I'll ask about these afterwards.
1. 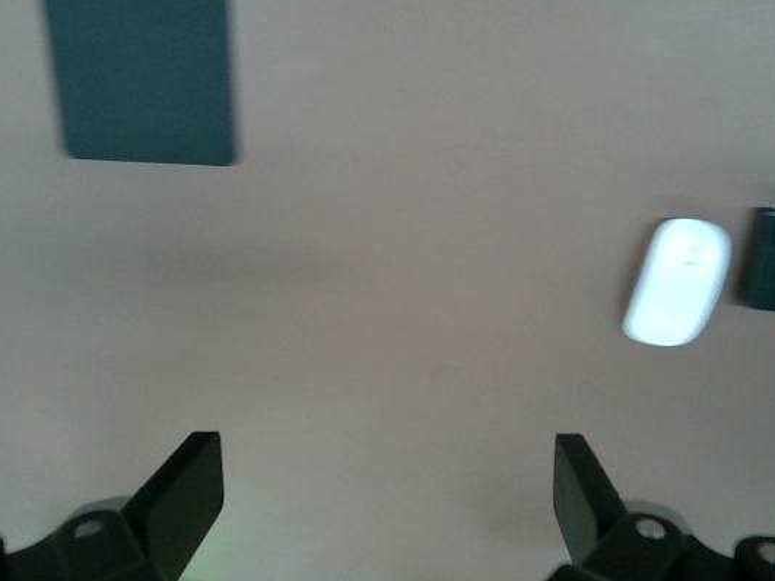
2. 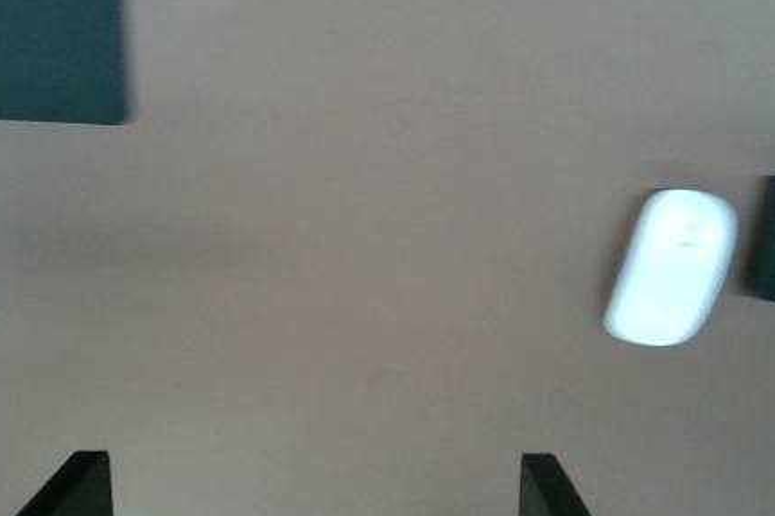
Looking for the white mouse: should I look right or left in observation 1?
Right
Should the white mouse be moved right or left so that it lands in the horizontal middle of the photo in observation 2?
Left
